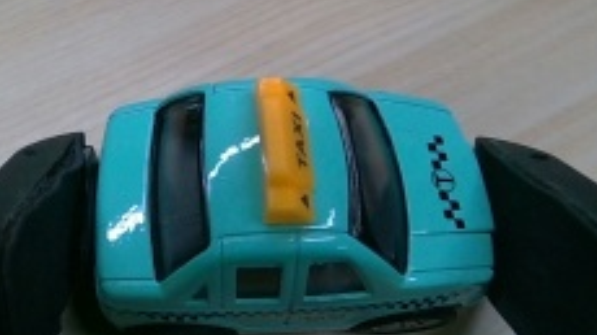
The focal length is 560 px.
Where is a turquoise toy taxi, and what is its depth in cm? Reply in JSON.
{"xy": [292, 211], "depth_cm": 7.0}
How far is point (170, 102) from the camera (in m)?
0.086
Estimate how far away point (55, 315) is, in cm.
7.6
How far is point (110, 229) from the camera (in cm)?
7.7
